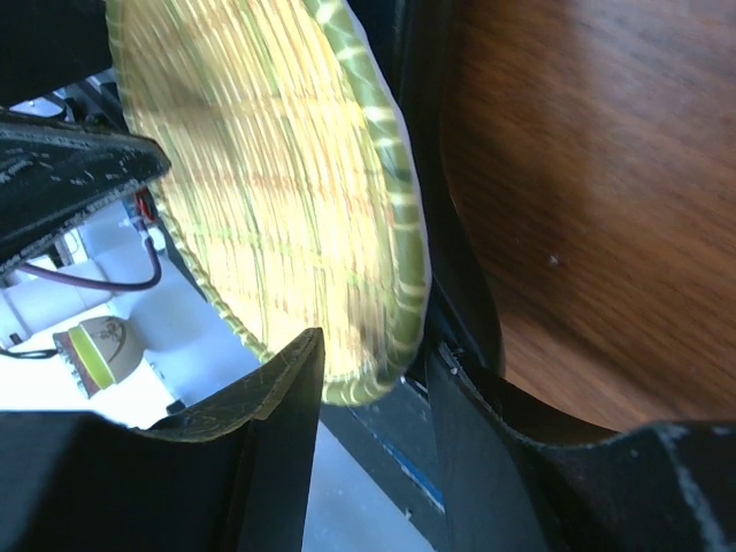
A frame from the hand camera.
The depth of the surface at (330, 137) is 12.4 centimeters.
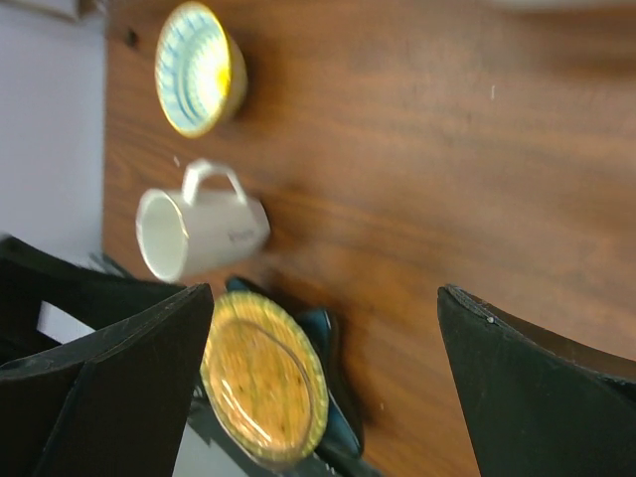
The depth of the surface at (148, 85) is 54.6 centimeters.
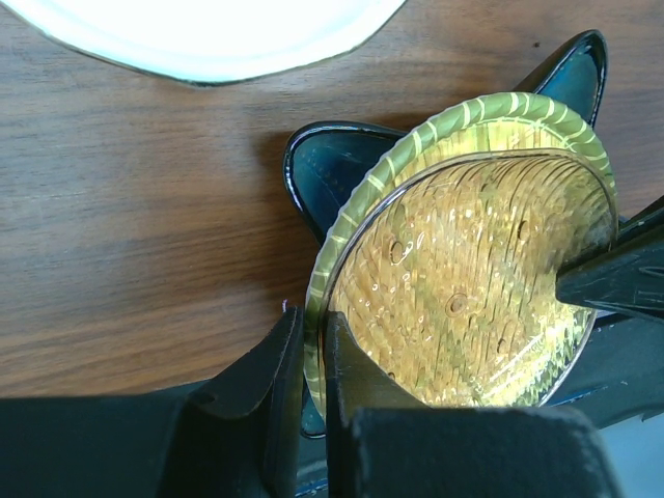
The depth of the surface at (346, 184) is 15.2 centimeters.
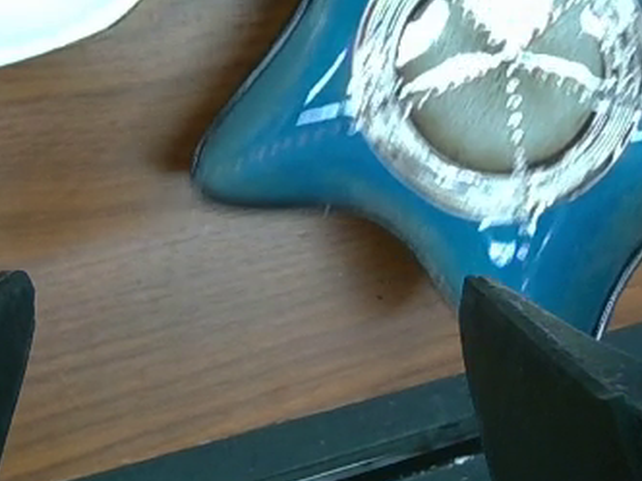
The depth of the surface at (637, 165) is 26.4 centimeters.
